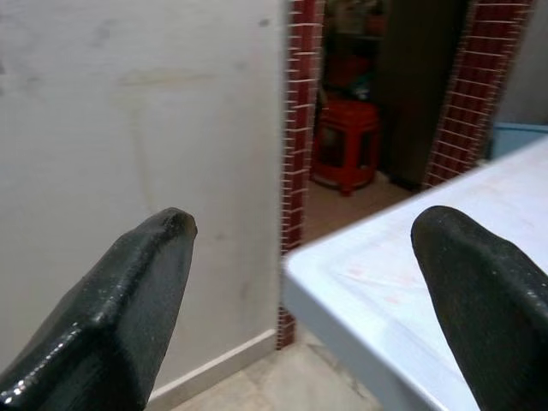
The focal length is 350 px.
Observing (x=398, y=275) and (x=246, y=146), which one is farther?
(x=246, y=146)

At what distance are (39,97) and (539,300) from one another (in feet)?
2.030

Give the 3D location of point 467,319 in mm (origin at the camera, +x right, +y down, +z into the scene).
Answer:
(43, 27, 76)

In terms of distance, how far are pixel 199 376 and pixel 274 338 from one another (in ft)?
0.785

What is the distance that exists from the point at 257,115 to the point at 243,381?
0.755m

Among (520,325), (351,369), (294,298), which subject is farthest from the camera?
(294,298)

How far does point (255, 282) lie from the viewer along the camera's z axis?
36.34 inches

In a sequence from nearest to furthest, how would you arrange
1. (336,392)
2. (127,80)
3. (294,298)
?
(294,298)
(127,80)
(336,392)

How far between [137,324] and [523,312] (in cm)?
7.0

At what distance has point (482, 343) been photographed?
7.1 centimetres

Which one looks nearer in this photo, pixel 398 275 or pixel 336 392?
pixel 398 275

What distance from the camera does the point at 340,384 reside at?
1.005 m

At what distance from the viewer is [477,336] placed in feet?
0.237

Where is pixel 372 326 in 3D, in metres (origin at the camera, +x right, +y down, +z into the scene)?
(0.078, 0.099, 0.266)

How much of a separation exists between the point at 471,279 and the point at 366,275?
25.6 cm

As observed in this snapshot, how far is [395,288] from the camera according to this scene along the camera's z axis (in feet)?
0.998

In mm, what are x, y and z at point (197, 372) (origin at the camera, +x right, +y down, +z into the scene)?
(-194, 463, 915)

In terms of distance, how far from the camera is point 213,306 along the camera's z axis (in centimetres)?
87.0

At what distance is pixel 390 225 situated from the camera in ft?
1.300

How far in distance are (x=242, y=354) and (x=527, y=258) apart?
3.346ft

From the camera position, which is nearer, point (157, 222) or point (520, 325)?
point (520, 325)

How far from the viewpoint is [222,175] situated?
2.555 feet

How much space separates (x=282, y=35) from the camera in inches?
28.70
